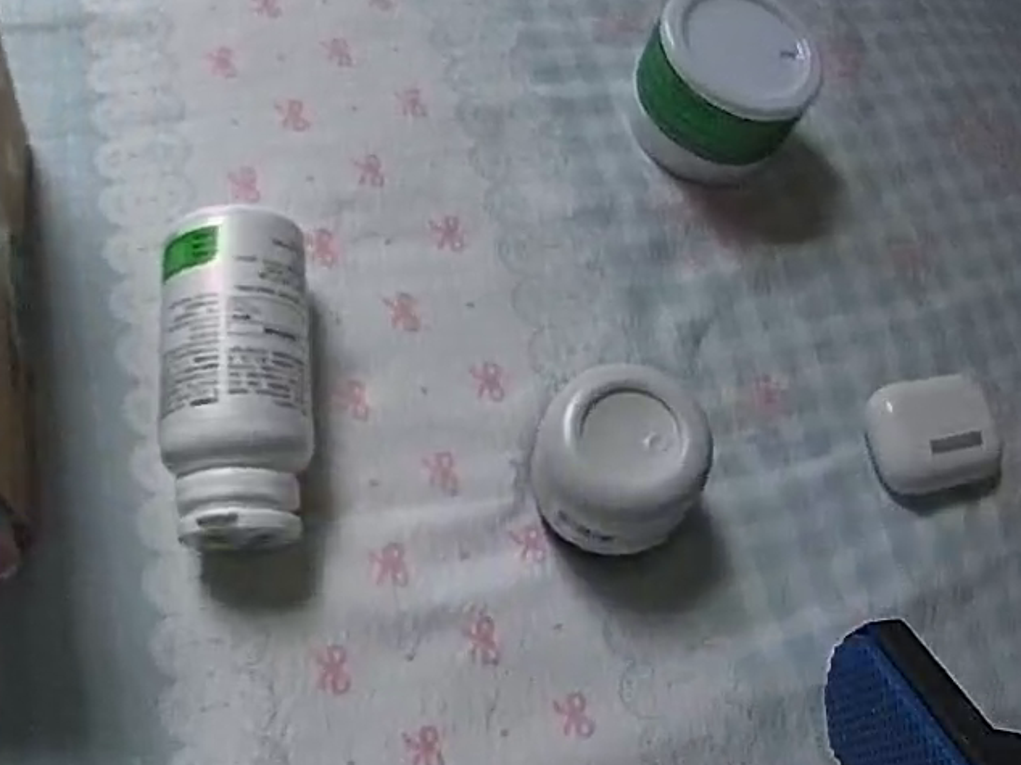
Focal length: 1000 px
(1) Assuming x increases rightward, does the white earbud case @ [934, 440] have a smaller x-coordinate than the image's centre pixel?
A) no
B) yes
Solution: A
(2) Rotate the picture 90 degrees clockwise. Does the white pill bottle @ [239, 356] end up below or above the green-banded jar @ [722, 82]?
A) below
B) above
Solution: B
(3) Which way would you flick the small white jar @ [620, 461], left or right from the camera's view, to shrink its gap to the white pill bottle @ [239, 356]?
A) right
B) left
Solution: B
